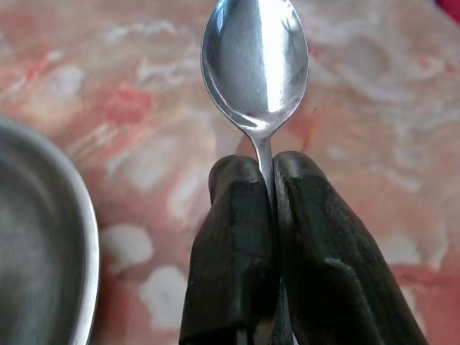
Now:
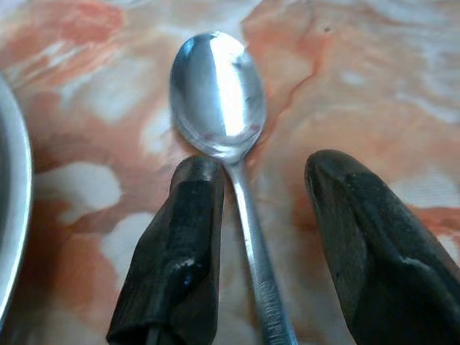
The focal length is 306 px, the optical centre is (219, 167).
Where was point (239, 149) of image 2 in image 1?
moved
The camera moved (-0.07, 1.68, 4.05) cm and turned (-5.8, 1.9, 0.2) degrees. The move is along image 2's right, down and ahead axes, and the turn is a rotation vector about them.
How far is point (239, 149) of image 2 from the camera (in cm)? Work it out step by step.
Match in image 1: it moved, so can't triangulate
Depth ≈ 11.4 cm
